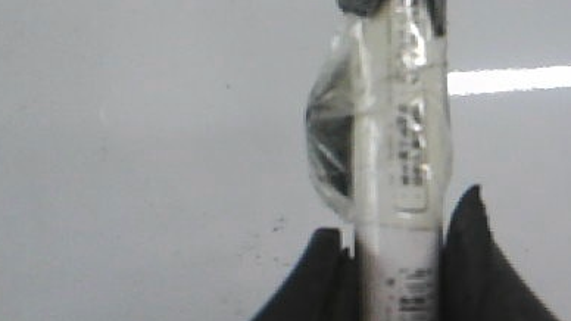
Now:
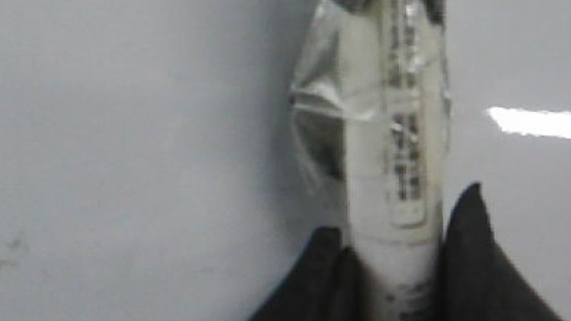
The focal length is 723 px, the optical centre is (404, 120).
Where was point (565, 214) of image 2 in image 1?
[523, 180]
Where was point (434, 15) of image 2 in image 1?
moved
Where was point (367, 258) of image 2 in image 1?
moved
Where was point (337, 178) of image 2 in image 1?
moved
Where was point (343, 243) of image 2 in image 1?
on the gripper
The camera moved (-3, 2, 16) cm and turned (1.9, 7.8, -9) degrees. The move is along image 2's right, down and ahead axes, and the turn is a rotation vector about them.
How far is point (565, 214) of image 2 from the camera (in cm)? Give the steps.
Match in image 1: (523, 180)
Lens distortion: small
Corrected for the turn = (523, 180) rotated by (-1.9, -7.8, 9) degrees = (412, 213)
Shift in x = 412 - 565 = -153 px
Pixels from centre = 412 - 404 = 8 px
Depth = (focal length * move right - pixels from centre * move ahead) / shift = (723 * (-3) - 8 * 16) / (-153) = (-2169 - 128) / (-153) = -2297 / (-153) = 15.0 cm
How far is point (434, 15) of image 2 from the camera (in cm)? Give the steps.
Match in image 1: it moved, so can't triangulate
Depth by eye ~ 10.3 cm
